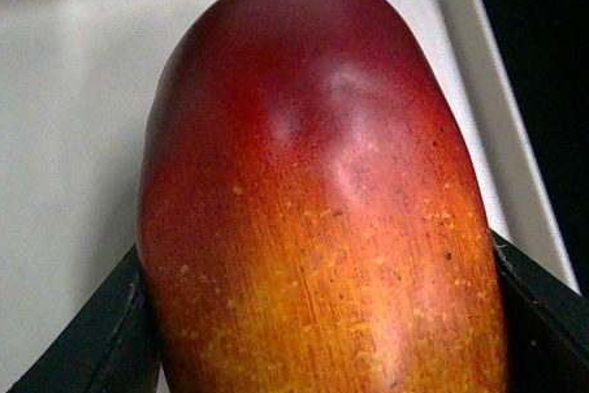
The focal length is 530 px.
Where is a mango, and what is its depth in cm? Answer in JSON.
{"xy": [323, 229], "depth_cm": 7.0}
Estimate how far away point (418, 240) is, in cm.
7.2
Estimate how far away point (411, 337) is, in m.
0.068
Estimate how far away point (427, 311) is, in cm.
6.9
